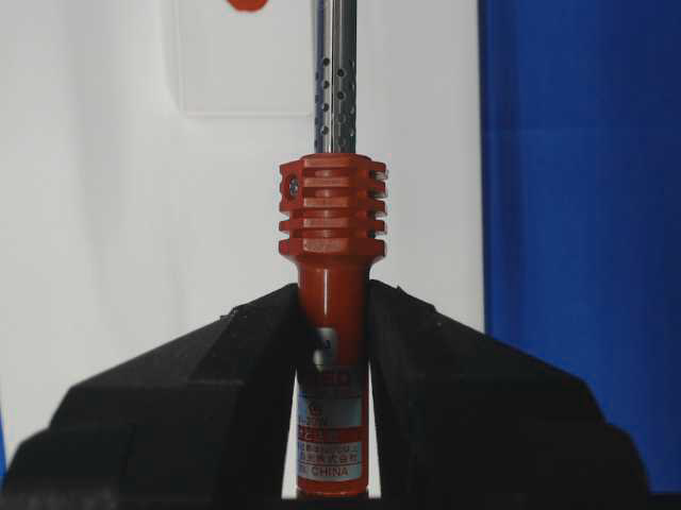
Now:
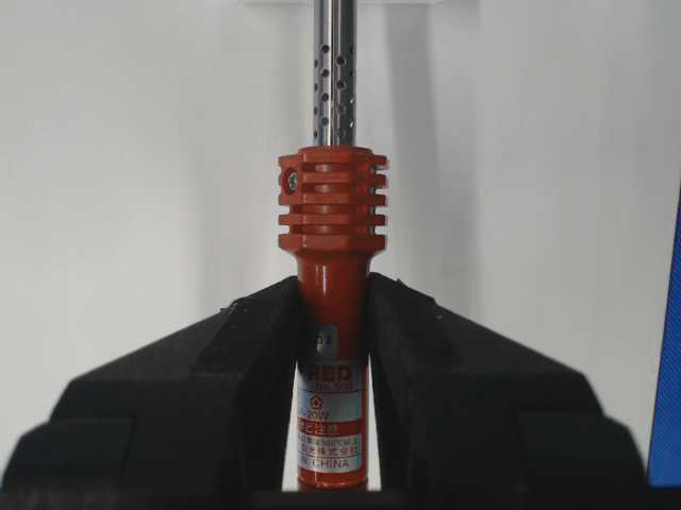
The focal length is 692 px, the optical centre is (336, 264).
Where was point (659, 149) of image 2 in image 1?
[462, 202]
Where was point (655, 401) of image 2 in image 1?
hidden
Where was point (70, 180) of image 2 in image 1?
[67, 224]
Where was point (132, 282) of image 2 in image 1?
[107, 294]
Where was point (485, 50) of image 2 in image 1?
hidden
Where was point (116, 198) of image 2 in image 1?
[97, 236]
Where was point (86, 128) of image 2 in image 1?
[79, 190]
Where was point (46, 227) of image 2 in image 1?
[49, 257]
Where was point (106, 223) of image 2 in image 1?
[90, 253]
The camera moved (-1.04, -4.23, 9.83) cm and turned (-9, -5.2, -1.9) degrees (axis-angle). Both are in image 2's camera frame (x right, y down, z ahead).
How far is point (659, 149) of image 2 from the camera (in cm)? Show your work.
Same point in image 1: (462, 202)
Lens distortion: small
With the camera's turn undone = (462, 202) rotated by (9, 5.2, 1.9) degrees = (537, 93)
Shift in x = 537 - 659 = -122 px
Pixels from centre = 537 - 336 = 201 px
Depth = (focal length * move right - pixels from centre * move ahead) / shift = (692 * (-1.04) - 201 * 9.83) / (-122) = (-719.68 - 1975.83) / (-122) = -2695.51 / (-122) = 22.1 cm
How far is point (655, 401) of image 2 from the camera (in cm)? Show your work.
Same point in image 1: hidden, so can't triangulate
Depth by eye ~ 24.7 cm
